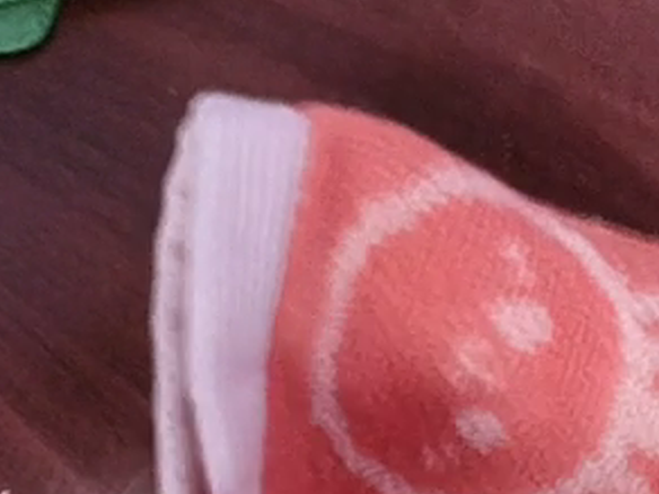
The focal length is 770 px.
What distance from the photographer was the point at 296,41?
0.164 metres

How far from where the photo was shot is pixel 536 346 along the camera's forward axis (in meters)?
0.108

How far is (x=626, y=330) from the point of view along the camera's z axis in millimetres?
109

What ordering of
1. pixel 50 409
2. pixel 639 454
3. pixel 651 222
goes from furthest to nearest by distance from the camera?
1. pixel 50 409
2. pixel 651 222
3. pixel 639 454

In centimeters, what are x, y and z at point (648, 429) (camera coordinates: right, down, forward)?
(4.8, 2.6, 10.5)

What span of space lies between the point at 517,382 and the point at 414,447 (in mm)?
19

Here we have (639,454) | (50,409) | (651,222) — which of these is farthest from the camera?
(50,409)

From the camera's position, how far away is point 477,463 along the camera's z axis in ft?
0.357

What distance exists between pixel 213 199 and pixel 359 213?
0.073 feet

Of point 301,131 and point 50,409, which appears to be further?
point 50,409

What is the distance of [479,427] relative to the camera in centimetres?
10.8

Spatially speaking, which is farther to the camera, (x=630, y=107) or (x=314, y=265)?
(x=630, y=107)

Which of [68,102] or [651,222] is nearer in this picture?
[651,222]

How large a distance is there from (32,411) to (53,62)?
0.087 metres

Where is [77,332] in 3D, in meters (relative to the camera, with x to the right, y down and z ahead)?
(-0.058, 0.019, 0.168)

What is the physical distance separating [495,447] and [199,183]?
0.194ft

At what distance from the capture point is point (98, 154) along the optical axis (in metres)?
0.173

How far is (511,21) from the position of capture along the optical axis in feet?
0.501

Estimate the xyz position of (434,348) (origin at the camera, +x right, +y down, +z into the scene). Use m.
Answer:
(0.015, 0.015, 0.110)

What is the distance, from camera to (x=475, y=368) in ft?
0.355

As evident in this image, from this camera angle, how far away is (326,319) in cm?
11.4

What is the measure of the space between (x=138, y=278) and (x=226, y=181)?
0.060m

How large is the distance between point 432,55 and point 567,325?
0.071 metres
